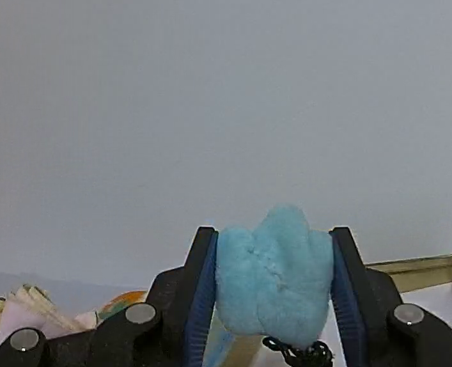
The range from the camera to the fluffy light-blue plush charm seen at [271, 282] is 101 mm.
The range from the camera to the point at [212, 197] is 373 mm.
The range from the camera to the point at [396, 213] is 315 mm.
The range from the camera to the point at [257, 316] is 99 mm.
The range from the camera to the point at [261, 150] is 337 mm.
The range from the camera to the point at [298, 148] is 324 mm.
